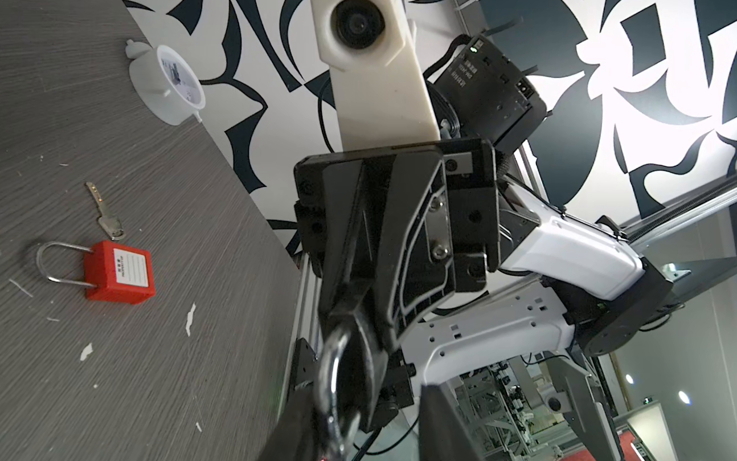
From where the camera stands, is the spot at (x=328, y=298) or the spot at (x=38, y=203) closer? -> The spot at (x=328, y=298)
How far does the spot at (x=318, y=89) lie from the point of view of this shot, in cm? No need to be exact. -> ~63 centimetres
what is distance of the spot at (x=480, y=127) to the camera
(Unit: cm) No need to be exact. -> ~23 centimetres
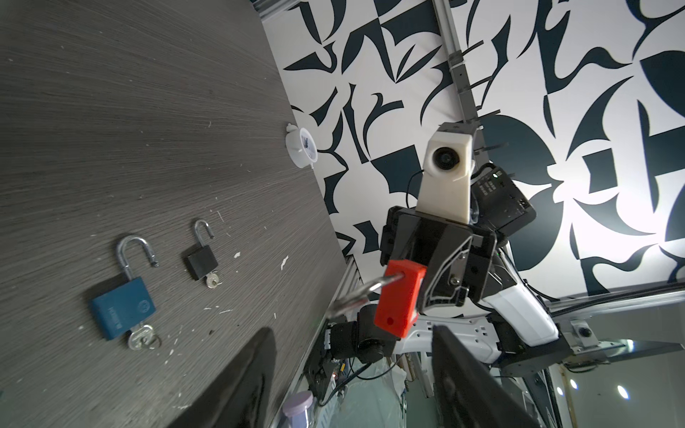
From where the camera stands, is the spot at (x=590, y=26) or the spot at (x=121, y=93) closer? -> The spot at (x=121, y=93)
How far does the spot at (x=501, y=92) lie from the point of view of this shot, in cm? No need to be exact. -> ~61 centimetres
what is distance of the spot at (x=396, y=58) to the camera
(Unit: cm) No need to be exact. -> ~65 centimetres
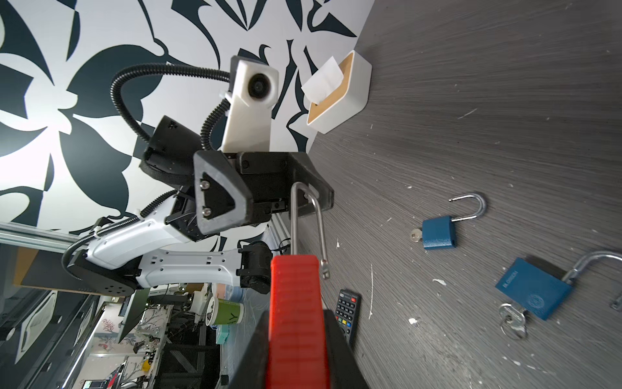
From where the camera stands, is the spot at (x=389, y=37) or the spot at (x=440, y=141) closer? -> The spot at (x=440, y=141)
How far does the spot at (x=180, y=161) lie from the point of view of this shot, in cm? No need to be exact. -> ~25 centimetres
what is distance of the spot at (x=509, y=58) to the camera
(Unit: cm) No need to be exact. -> ~27 centimetres
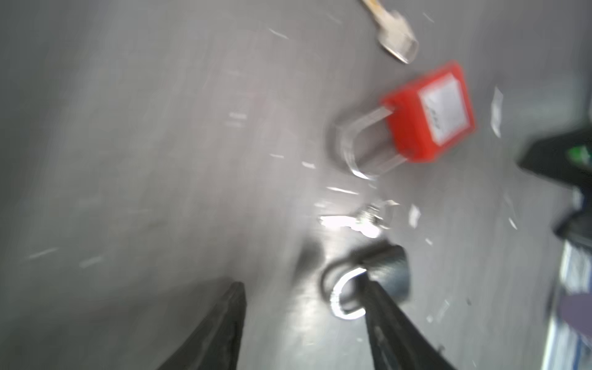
From where the camera stands, is the spot at (x=271, y=340) or the spot at (x=413, y=224) closer? -> The spot at (x=271, y=340)
How far does the spot at (x=189, y=313) lie from the point of view of this shot, in cm? No need to be exact. -> ~9 centimetres
what is distance of the spot at (x=355, y=303) to the camera
(Unit: cm) No need to be exact. -> ~12 centimetres
